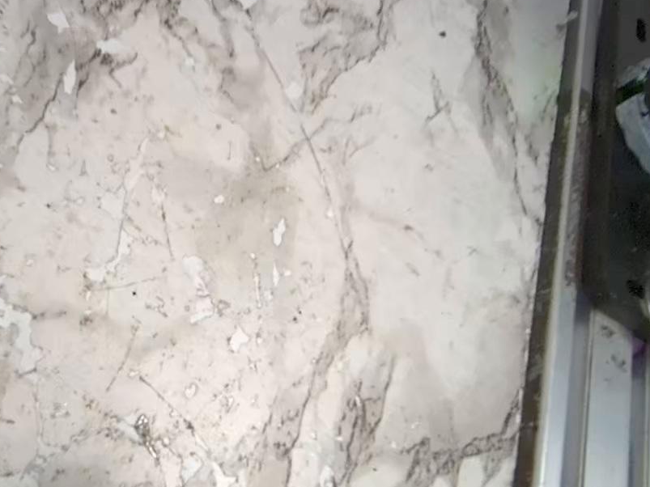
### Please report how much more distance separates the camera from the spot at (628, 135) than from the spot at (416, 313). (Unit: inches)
2.9

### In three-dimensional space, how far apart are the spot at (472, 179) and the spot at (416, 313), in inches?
2.7

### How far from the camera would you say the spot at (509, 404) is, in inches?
8.8

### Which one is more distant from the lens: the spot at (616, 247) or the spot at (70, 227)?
spot at (616, 247)

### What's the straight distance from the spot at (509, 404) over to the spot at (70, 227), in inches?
6.7

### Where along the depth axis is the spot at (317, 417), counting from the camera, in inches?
7.0

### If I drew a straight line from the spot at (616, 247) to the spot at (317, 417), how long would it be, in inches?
5.9

